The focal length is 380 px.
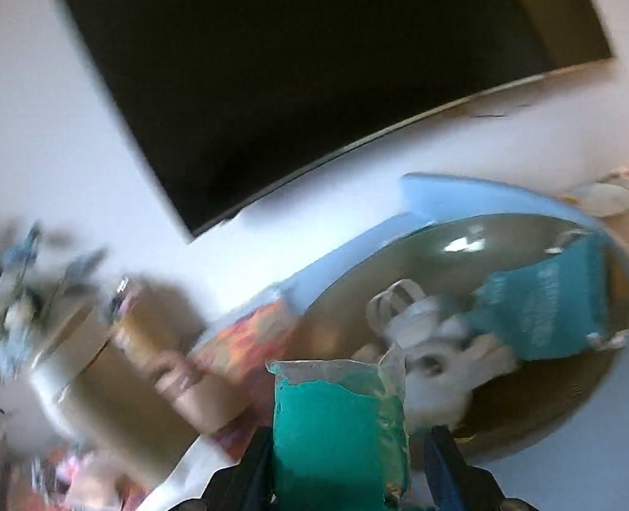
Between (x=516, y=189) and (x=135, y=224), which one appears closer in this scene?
(x=516, y=189)

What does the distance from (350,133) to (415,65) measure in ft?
0.509

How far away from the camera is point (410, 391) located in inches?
9.01

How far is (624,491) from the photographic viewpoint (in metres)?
0.134

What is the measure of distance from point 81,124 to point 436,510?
0.665 m

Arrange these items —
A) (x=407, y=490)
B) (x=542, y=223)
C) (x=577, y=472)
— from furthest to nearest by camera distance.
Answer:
(x=542, y=223), (x=577, y=472), (x=407, y=490)

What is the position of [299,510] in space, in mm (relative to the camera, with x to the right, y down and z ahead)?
(-5, 62, 78)

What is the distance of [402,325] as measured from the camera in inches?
12.11

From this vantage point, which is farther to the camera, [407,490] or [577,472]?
[577,472]

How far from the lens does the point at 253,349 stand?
484 mm

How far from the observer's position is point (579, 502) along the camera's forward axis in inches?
5.77

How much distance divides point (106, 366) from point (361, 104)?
463 millimetres

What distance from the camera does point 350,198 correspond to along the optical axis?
2.151 feet

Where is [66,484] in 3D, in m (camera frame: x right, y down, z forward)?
(-0.383, 0.308, 0.401)

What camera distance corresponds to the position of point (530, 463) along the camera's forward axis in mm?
187

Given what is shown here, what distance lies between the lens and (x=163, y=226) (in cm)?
59.2

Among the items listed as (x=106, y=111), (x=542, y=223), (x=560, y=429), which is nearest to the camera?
(x=560, y=429)

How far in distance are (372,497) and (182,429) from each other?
0.695 feet

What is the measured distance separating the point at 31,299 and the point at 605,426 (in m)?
0.719

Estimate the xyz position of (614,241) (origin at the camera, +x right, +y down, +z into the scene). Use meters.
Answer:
(0.258, -0.028, 0.260)

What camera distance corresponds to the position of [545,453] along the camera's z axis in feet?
0.615

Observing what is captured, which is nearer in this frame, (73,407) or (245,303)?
(73,407)

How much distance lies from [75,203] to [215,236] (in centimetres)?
25.3
